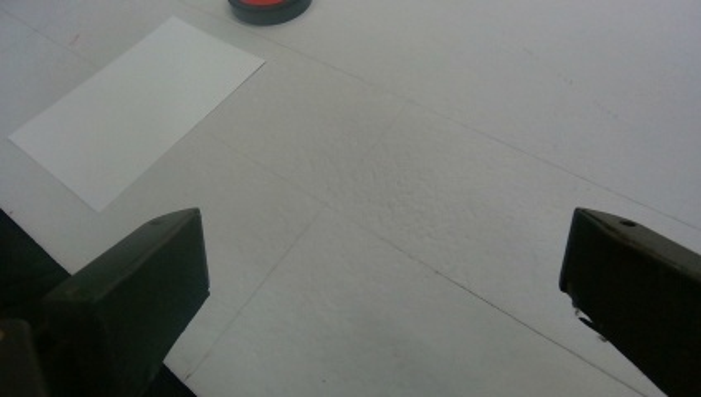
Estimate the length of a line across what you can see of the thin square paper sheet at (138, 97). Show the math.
Actual size ≈ 14.7 cm
Endpoints: (54, 174), (209, 34)
Apparent size = sqrt((209 - 54)^2 + (174 - 34)^2) = 209 px
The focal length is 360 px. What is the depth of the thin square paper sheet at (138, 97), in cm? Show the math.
Distance from the camera = focal length * actual size / apparent size = 360 * 14.7 / 209 = 25.3 cm
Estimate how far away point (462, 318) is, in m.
0.17
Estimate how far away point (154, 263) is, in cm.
6.9
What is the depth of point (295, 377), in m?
0.16
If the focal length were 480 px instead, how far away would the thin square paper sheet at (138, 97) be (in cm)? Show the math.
Distance from the camera = focal length * actual size / apparent size = 480 * 14.7 / 209 = 33.8 cm
